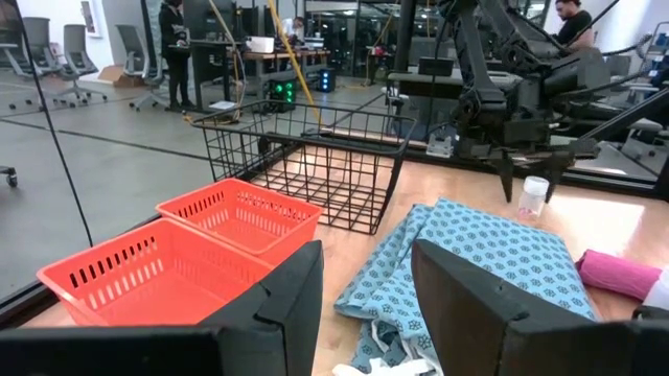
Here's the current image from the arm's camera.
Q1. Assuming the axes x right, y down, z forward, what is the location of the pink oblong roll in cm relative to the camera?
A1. [29.9, 9.0, 36.8]

